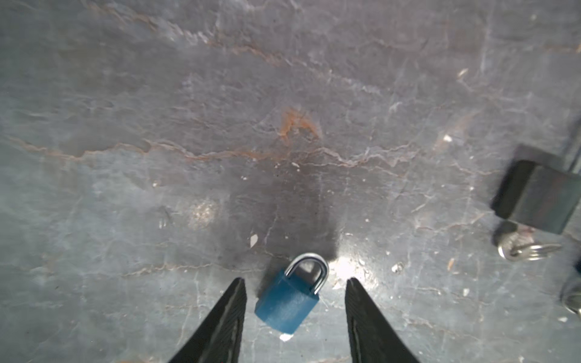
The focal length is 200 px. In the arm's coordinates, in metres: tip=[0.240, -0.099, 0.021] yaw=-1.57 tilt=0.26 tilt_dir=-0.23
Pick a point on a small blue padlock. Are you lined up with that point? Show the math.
Small blue padlock: pixel (287, 302)
Going straight down, the gripper lands at: (291, 275)
Gap right in the picture ≈ -0.002 m
Gap up in the picture ≈ -0.011 m
Picture right, in the arm's axes = (cos(yaw), sin(yaw)) = (cos(-1.57), sin(-1.57)) = (0.001, -1.000)
Picture up, in the arm's axes = (-sin(yaw), cos(yaw)) = (1.000, 0.001)
Move = gap right · picture right + gap up · picture up = -0.002 · (0.001, -1.000) + (-0.011) · (1.000, 0.001) = (-0.011, 0.002) m
Target = tip + move = (0.240, -0.099) + (-0.011, 0.002) = (0.229, -0.097) m
Distance to move = √((-0.011)² + 0.002²) = 0.011 m
Lined up (within 0.02 m)? 0.011 < 0.02, so yes
